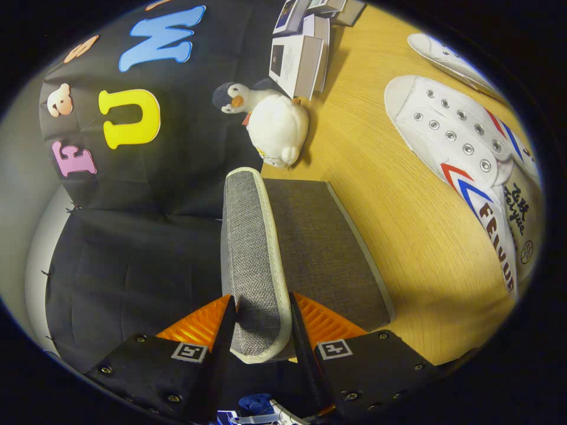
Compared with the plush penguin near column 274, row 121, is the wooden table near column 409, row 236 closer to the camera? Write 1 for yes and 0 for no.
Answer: 1
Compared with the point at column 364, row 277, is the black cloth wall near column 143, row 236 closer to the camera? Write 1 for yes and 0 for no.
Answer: 0
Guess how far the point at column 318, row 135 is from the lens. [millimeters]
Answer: Approximately 368 millimeters
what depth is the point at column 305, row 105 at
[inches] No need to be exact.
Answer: Approximately 15 inches
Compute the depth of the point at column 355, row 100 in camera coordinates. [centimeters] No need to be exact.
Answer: Approximately 25 centimeters
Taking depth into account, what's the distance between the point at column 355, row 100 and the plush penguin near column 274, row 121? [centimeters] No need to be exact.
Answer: Approximately 18 centimeters
